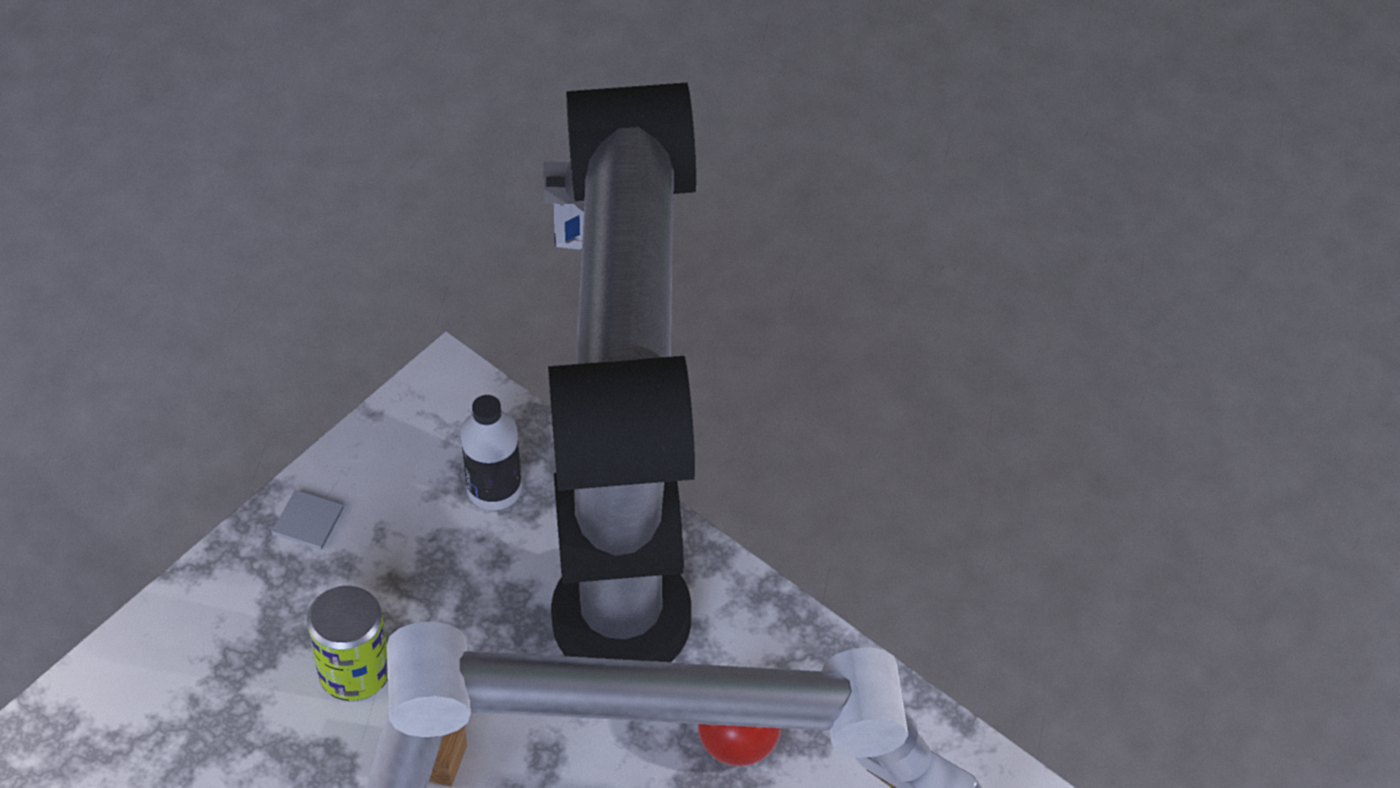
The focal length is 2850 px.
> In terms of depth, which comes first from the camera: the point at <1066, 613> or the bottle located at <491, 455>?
The bottle located at <491, 455>
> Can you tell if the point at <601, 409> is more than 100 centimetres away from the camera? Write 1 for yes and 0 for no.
1
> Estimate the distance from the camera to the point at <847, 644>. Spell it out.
Two hundred ninety-four centimetres
